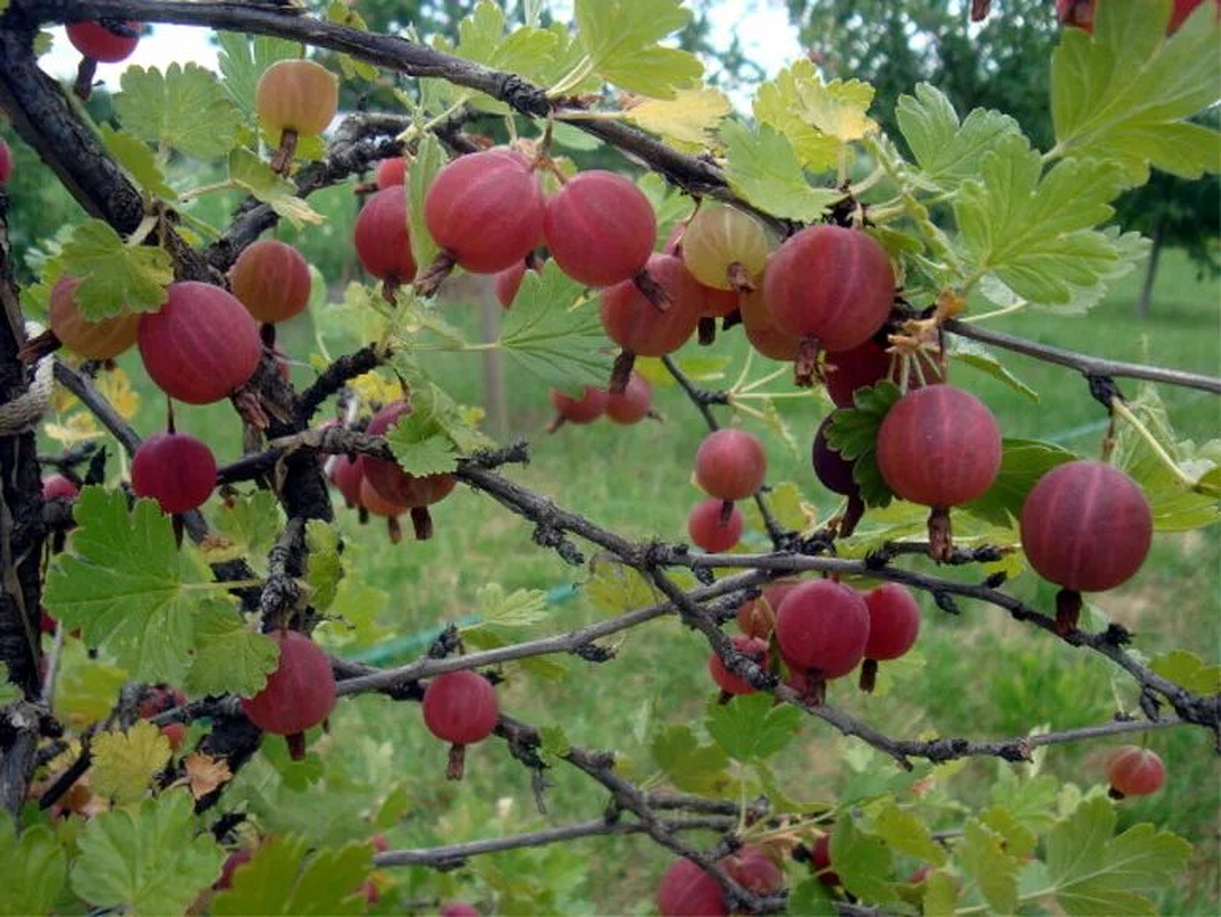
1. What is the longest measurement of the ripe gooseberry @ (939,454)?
~26mm.
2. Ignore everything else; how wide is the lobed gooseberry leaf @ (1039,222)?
~26mm.
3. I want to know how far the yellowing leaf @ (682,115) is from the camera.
~278mm.
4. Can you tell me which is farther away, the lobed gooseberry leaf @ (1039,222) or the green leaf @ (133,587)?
The green leaf.
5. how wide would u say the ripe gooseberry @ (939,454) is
~19mm.
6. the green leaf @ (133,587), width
~35mm.
